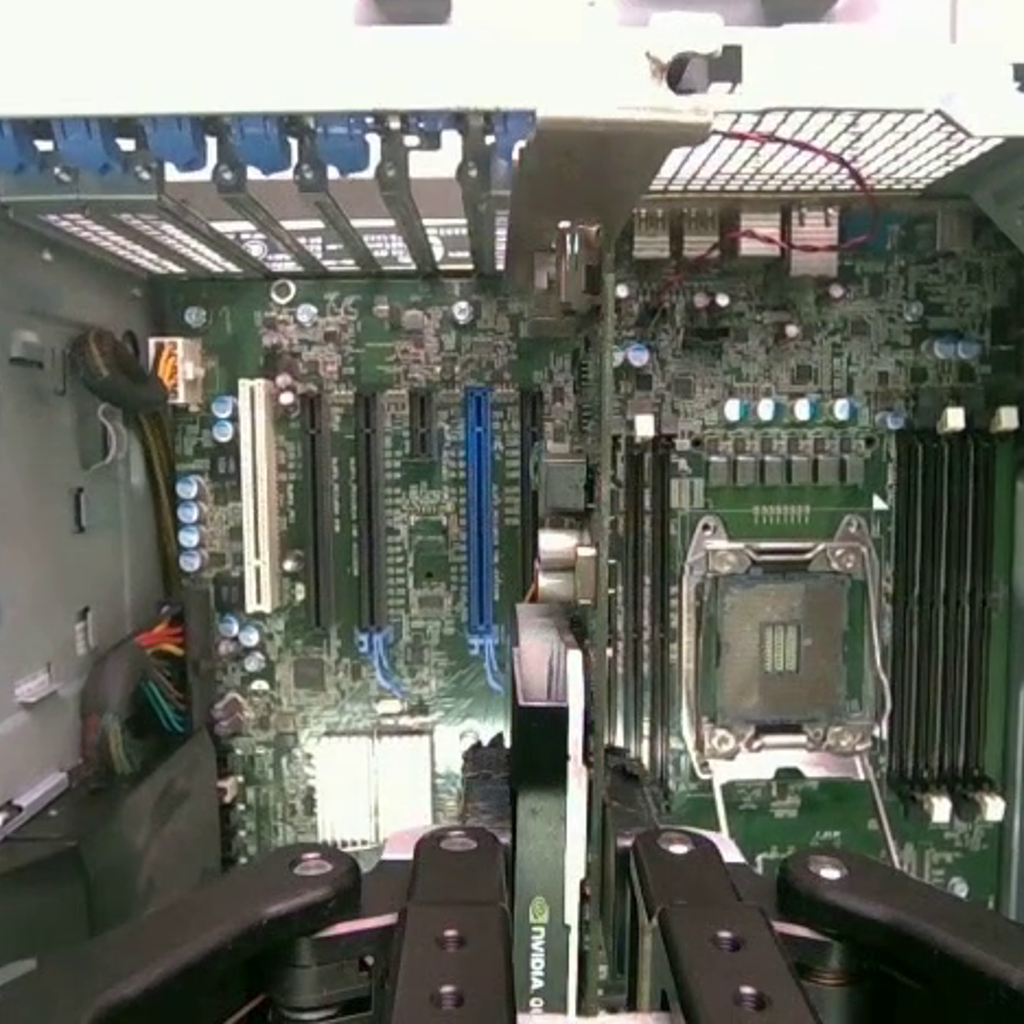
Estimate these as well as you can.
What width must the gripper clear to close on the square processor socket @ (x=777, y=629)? roughly 6 centimetres
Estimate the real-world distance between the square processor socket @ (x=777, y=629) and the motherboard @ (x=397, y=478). That's roughly 16 centimetres.
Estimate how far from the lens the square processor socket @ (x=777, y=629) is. The square processor socket @ (x=777, y=629) sits about 33 centimetres away.
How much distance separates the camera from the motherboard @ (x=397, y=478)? Roughly 33 centimetres.
